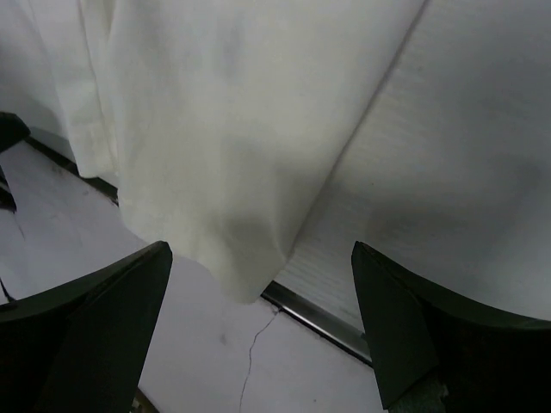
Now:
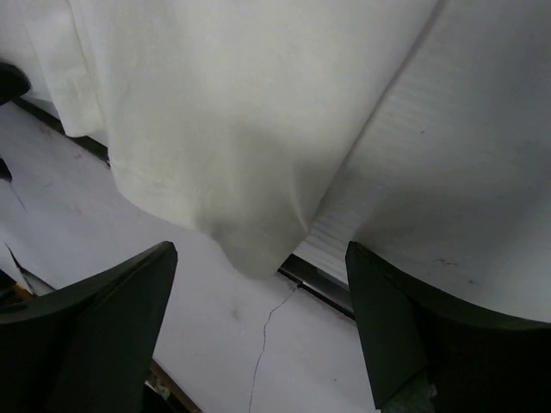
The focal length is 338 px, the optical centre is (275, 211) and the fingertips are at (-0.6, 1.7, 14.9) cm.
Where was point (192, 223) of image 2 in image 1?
[186, 247]
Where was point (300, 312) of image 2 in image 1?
[282, 335]
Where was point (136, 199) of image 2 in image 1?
[138, 231]
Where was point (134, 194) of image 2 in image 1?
[137, 228]
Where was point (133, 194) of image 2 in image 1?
[136, 228]
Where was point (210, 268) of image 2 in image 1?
[201, 294]
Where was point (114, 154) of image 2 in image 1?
[124, 194]
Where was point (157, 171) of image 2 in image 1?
[158, 207]
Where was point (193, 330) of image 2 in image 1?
[182, 356]
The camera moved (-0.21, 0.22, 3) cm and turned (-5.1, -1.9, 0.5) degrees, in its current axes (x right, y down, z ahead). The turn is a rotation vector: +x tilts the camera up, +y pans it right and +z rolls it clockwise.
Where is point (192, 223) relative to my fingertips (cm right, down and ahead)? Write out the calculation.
In image 1: (186, 247)
Lens distortion: small
Without the rotation = (186, 247) rotated by (5.1, 1.9, -0.5) degrees = (199, 217)
Disparity in x = 199 − 192 = 7 px, too small to triangulate
Depth by eye ≈ 18.3 cm
Right of the camera = (x − centre x) × depth / focal length = (192 − 275) × 18.3 / 338 = -4.5 cm
Down from the camera = (y − centre y) × depth / focal length = (223 − 211) × 18.3 / 338 = 0.6 cm
Offset = (right, down, depth) − fingertips = (-4.5, 0.6, 18.3) − (-0.6, 1.7, 14.9) = (-3.9, -1.1, 3.4) cm
Between the fingers? no
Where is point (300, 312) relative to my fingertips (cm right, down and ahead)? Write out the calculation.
In image 1: (282, 335)
Lens distortion: small
Without the rotation = (282, 335) rotated by (5.1, 1.9, -0.5) degrees = (294, 302)
Disparity in y = 302 − 312 = -10 px
Pixels from centre = 302 − 211 = 91 px
Depth = (focal length × move down − pixels from centre × move ahead) / disparity = (338 × 0.22 − 91 × 3) / (-10) = (74.36 − 273) / (-10) = -198.64 / (-10) = 19.9 cm
Right of the camera = (x − centre x) × depth / focal length = (300 − 275) × 19.9 / 338 = 1.5 cm
Down from the camera = (y − centre y) × depth / focal length = (312 − 211) × 19.9 / 338 = 5.9 cm
Offset = (right, down, depth) − fingertips = (1.5, 5.9, 19.9) − (-0.6, 1.7, 14.9) = (2.1, 4.2, 5.0) cm
Between the fingers? no
